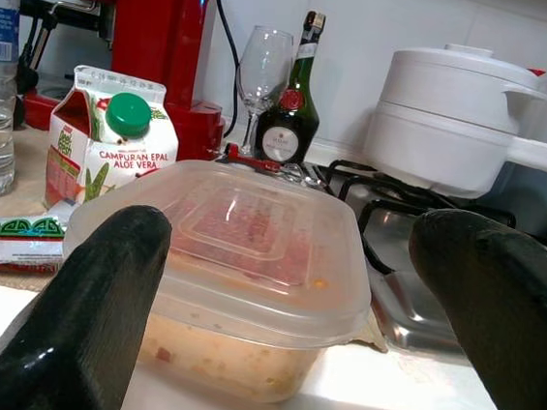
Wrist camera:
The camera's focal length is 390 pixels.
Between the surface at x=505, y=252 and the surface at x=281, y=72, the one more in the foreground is the surface at x=505, y=252.
